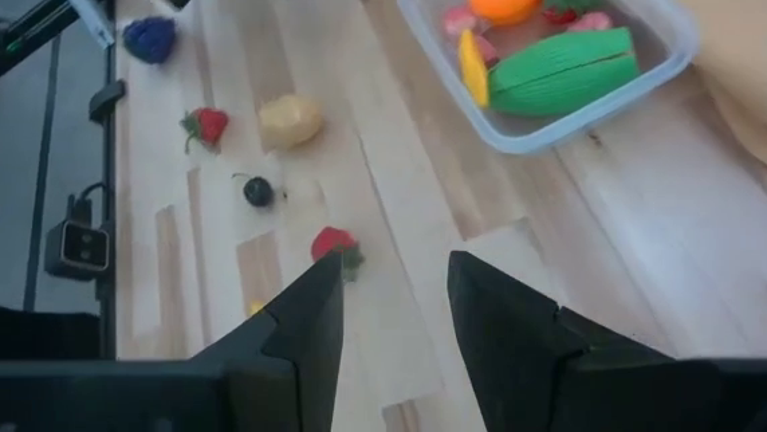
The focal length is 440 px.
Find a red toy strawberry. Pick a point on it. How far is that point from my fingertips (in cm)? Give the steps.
Where the fingertips would meet: pixel (398, 268), depth: about 10.9 cm
Red toy strawberry: pixel (334, 242), depth: about 29.9 cm
Forward = object depth - fingertip depth = 29.9 - 10.9 = 19.0 cm
Right of the fingertips: about -2.5 cm
Down from the fingertips: about 1.5 cm
Straight-line distance = sqrt(forward^2 + right^2 + down^2) = sqrt(19.0^2 + (-2.5)^2 + 1.5^2) = 19.2 cm
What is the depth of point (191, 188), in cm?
41.9
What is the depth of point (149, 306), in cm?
38.7
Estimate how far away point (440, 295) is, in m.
0.284
